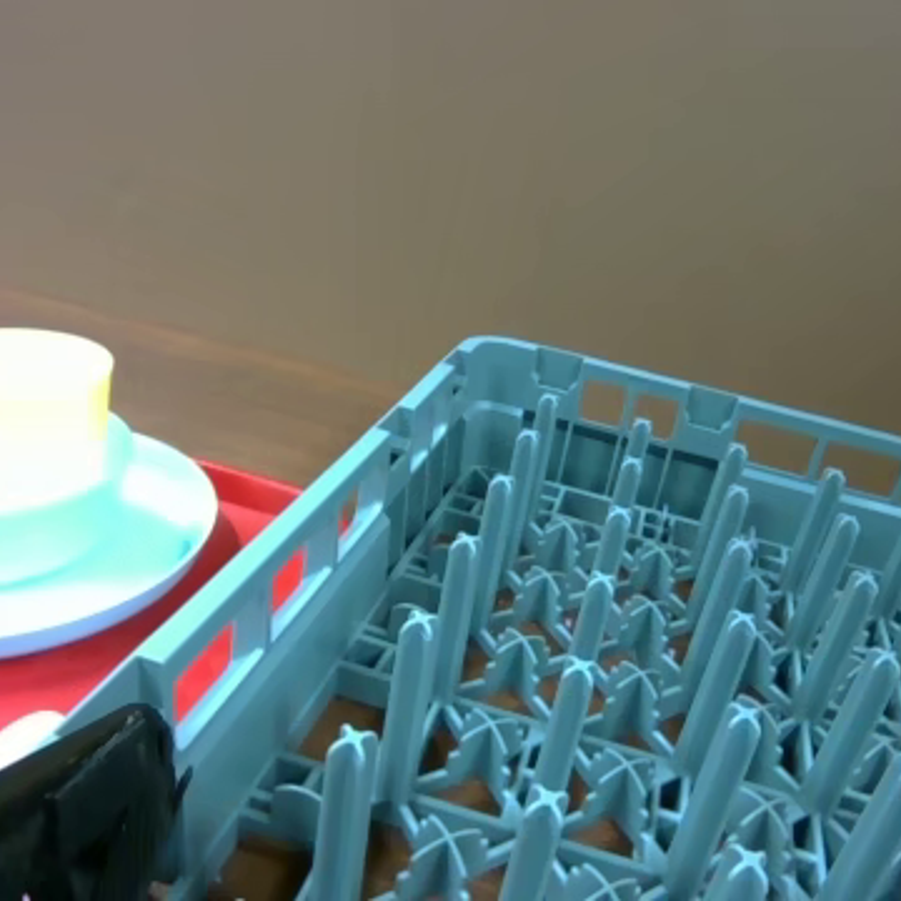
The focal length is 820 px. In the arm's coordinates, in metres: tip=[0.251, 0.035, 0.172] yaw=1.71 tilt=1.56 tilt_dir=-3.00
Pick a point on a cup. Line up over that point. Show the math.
Cup: pixel (11, 399)
Where the gripper would land: below the picture
Offset right in the picture ≈ -0.210 m
Offset up in the picture ≈ 0.230 m
Picture right, in the arm's axes = (cos(yaw), sin(yaw)) = (cos(1.71), sin(1.71)) = (-0.139, 0.990)
Picture up, in the arm's axes = (-sin(yaw), cos(yaw)) = (-0.990, -0.139)
Move = offset right × picture right + offset up × picture up = -0.210 × (-0.139, 0.990) + 0.230 × (-0.990, -0.139) = (-0.199, -0.240) m
Target = tip + move = (0.251, 0.035) + (-0.199, -0.240) = (0.052, -0.205) m
Length of the move = √((-0.199)² + (-0.240)²) = 0.312 m
Already lined up (within 0.02 m)? 0.312 ≥ 0.02, so no
